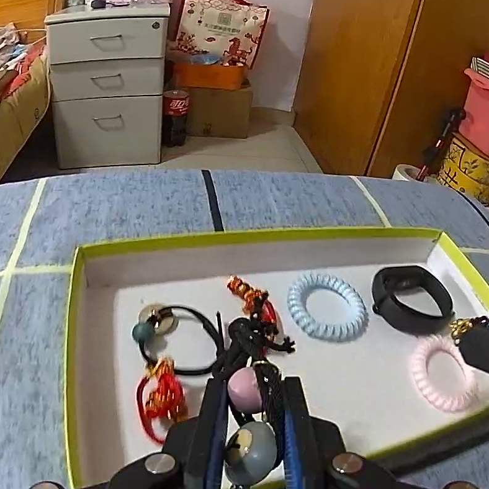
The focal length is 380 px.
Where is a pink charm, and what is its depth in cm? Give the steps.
Location: (244, 391)
Opposite edges: (239, 369), (248, 412)
Size in pixels = √((248 − 239)² + (412 − 369)²) = 44 px
Physical size ≈ 1.3 cm
Depth = focal length × physical size / size in pixels = 380 × 1.3 / 44 = 11.2 cm
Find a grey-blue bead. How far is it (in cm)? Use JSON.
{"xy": [251, 450], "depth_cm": 9.6}
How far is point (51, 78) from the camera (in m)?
0.961
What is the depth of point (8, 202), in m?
0.280
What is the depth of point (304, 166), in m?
1.469
